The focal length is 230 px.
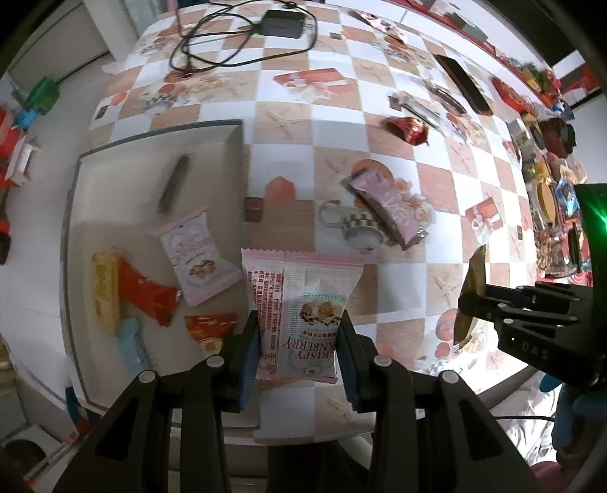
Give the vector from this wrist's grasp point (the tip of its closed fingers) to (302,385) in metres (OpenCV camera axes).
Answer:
(0.005, 0.094, 0.082)

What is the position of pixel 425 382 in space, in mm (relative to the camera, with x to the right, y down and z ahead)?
(46, 44, 67)

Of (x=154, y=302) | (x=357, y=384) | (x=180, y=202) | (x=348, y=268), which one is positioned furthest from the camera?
(x=180, y=202)

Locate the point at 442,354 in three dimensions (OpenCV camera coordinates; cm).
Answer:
(18.1, 12.0, 23.5)

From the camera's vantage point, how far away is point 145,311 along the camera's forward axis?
0.178m

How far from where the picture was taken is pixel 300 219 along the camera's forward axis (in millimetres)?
225

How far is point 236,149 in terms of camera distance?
0.219m

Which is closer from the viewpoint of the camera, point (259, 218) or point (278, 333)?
point (278, 333)

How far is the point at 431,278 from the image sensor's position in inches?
9.46

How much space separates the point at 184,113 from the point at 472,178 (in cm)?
40.3

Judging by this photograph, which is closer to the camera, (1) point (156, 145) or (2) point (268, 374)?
(2) point (268, 374)

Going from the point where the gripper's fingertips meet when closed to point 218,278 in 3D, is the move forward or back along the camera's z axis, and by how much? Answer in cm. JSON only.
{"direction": "forward", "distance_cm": 6.4}

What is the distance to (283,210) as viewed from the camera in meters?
0.224

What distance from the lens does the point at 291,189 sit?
8.92 inches

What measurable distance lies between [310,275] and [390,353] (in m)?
0.184

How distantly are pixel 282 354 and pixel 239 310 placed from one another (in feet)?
0.362

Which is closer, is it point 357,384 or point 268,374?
point 357,384

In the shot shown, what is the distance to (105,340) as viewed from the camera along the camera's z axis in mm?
183

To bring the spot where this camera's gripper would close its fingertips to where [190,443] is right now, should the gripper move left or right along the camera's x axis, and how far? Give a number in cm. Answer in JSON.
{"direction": "left", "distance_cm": 2.7}

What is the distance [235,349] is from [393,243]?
20.5 cm

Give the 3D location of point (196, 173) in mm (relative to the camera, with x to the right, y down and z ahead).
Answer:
(-104, -87, 212)

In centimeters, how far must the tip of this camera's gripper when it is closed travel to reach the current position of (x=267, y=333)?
3.0

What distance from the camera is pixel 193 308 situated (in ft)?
0.656

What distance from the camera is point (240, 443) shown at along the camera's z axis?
19.5cm

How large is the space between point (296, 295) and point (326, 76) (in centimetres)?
30.0

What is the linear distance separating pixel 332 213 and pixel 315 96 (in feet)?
0.511

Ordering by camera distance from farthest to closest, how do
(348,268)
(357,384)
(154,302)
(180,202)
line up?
1. (180,202)
2. (154,302)
3. (348,268)
4. (357,384)
